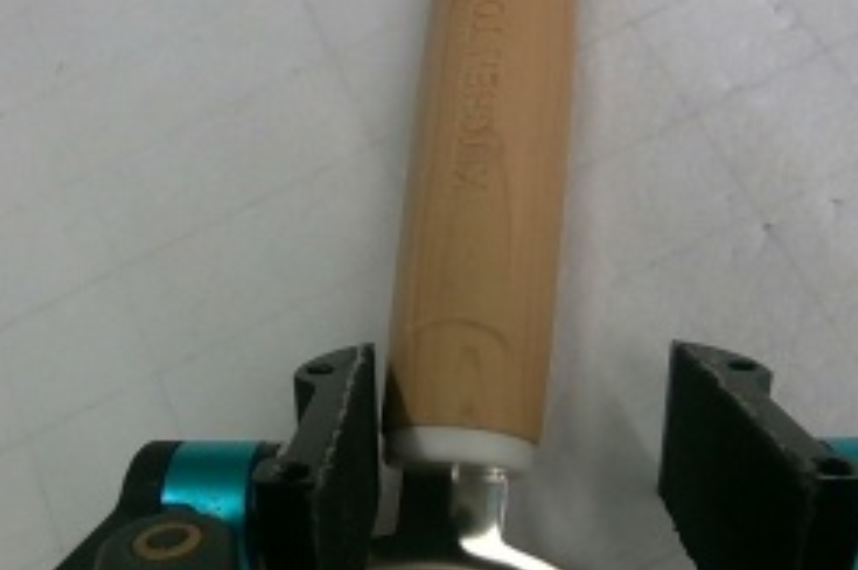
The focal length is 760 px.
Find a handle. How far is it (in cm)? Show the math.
Position in the image: (488, 173)
Opposite edges: (406, 205), (563, 220)
Span in pixels = √((563 − 406)² + (220 − 205)²) = 158 px
Actual span ≈ 2.2 cm
Distance = focal length × actual span ÷ span in pixels = 760 × 2.2 ÷ 158 = 10.6 cm
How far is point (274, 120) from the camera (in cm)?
13.1
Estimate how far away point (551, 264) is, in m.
0.107
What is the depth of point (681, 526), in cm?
9.3
